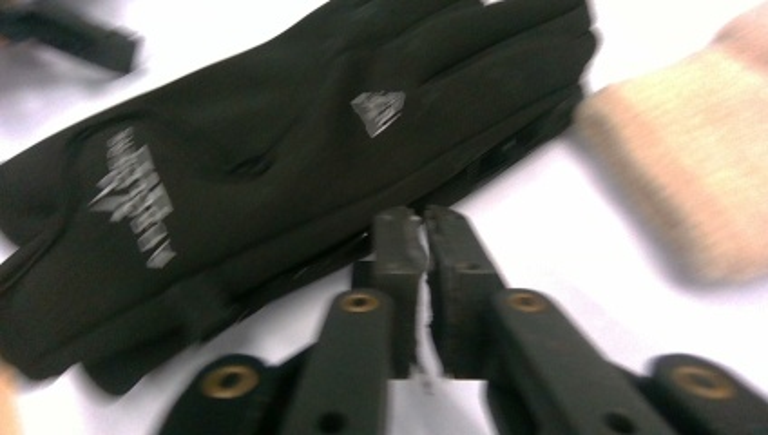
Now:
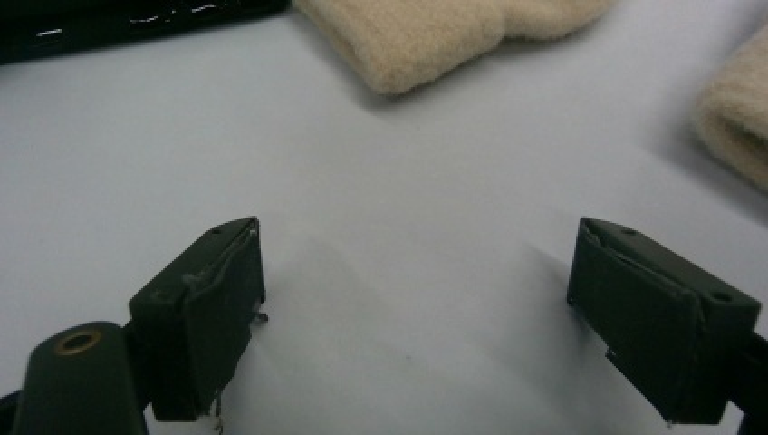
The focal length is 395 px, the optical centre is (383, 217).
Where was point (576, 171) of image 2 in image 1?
out of view
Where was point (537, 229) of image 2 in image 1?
out of view
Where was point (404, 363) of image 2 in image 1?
out of view
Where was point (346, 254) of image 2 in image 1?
out of view
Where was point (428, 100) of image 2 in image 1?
[755, 287]
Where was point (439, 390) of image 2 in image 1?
out of view
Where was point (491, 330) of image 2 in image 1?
out of view
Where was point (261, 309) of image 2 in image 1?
out of view
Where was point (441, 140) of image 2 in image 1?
out of view
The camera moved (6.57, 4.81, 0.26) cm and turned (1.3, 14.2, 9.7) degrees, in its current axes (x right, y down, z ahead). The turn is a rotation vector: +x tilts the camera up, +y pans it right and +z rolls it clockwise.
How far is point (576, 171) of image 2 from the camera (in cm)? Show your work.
Same point in image 1: out of view, so can't triangulate
Depth ≈ 12.4 cm
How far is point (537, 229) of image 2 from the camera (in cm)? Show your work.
Same point in image 1: out of view, so can't triangulate
Depth ≈ 11.4 cm
